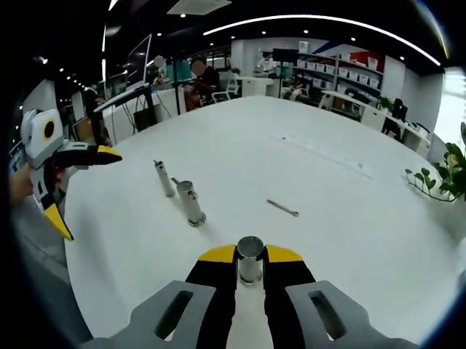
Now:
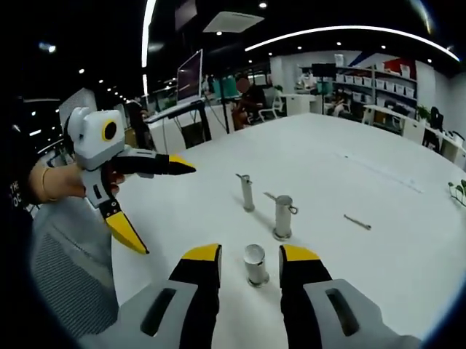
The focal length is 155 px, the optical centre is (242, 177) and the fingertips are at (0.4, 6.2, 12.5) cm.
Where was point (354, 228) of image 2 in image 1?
[279, 214]
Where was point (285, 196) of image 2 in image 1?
[186, 182]
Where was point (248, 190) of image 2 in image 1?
[163, 176]
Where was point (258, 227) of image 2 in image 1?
[176, 214]
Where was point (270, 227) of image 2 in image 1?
[185, 214]
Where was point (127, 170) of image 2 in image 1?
[66, 164]
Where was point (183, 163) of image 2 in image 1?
[110, 152]
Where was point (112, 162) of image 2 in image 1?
[55, 157]
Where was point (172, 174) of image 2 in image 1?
[101, 164]
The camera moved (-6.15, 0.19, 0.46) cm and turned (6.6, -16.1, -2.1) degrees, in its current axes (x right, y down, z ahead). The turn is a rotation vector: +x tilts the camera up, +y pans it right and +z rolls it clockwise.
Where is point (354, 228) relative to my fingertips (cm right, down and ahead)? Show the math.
In image 1: (279, 214)
Lens distortion: too large to triangulate
Depth ≈ 17.6 cm
Right of the camera ≈ 16.6 cm
Down from the camera ≈ 7.5 cm
From the fingertips = (right, down, depth) − fingertips = (16.6, 7.5, 17.6) − (0.4, 6.2, 12.5) = (16.2, 1.3, 5.1) cm
Between the fingers? no
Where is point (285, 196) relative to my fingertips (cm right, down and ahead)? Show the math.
In image 1: (186, 182)
Lens distortion: small
With the camera's turn undone = (186, 182) rotated by (-6.6, 16.1, 2.1) degrees = (231, 198)
Disparity in x = 231 − 285 = -54 px
Pixels from centre = 231 − 242 = -11 px
Depth = (focal length × move right − pixels from centre × move ahead) ÷ disparity = (155 × (-6.15) − (-11) × 0.46) ÷ (-54) = (-953.25 − (-5.06)) ÷ (-54) = -948.19 ÷ (-54) = 17.6 cm
Right of the camera = (x − centre x) × depth ÷ focal length = (285 − 242) × 17.6 ÷ 155 = 4.9 cm
Down from the camera = (y − centre y) × depth ÷ focal length = (196 − 177) × 17.6 ÷ 155 = 2.2 cm
From the fingertips = (right, down, depth) − fingertips = (4.9, 2.2, 17.6) − (0.4, 6.2, 12.5) = (4.5, -4.0, 5.1) cm
Between the fingers? no
